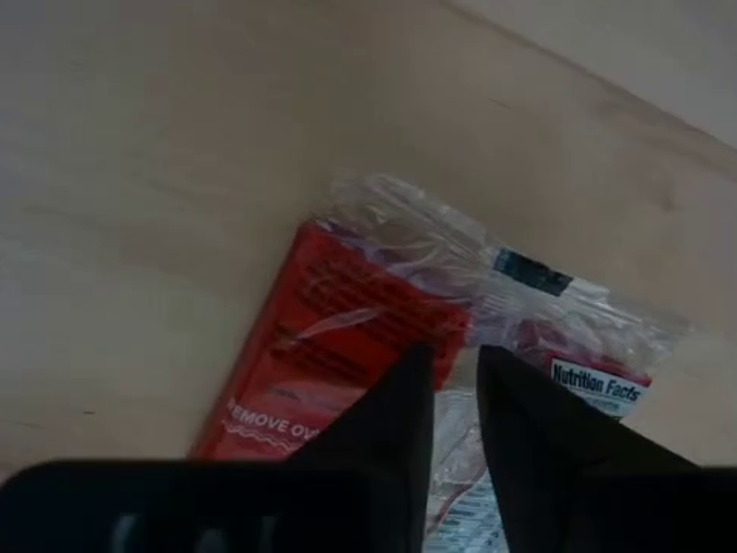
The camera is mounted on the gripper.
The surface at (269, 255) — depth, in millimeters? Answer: 104mm.
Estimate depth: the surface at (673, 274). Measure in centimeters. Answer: 11.7cm.
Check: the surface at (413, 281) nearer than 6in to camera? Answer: Yes.
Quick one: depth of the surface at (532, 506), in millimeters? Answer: 70mm.
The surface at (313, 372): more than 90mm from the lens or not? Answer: Yes.
